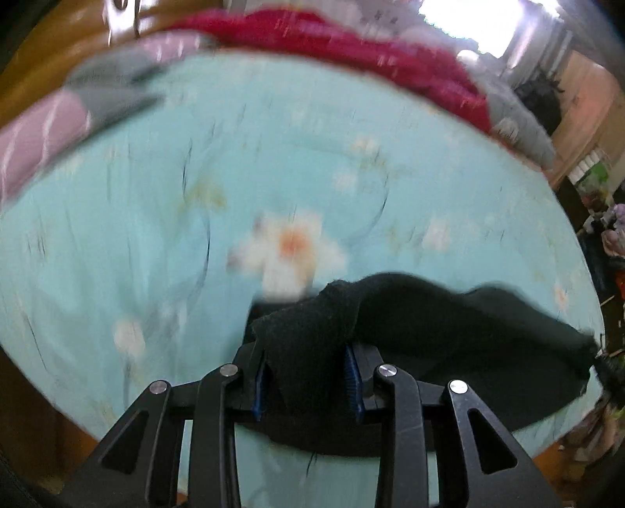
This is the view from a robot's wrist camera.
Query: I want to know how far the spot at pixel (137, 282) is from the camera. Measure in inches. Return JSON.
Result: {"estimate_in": 6.6}
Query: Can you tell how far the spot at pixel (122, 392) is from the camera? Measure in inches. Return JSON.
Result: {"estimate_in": 4.8}
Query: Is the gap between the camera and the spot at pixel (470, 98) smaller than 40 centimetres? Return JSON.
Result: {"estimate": false}
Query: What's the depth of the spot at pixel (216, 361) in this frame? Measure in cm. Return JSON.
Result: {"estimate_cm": 15.6}
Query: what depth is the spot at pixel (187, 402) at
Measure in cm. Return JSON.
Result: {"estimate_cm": 6.5}
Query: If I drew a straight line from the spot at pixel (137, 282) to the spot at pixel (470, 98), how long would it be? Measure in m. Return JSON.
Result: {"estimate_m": 1.007}
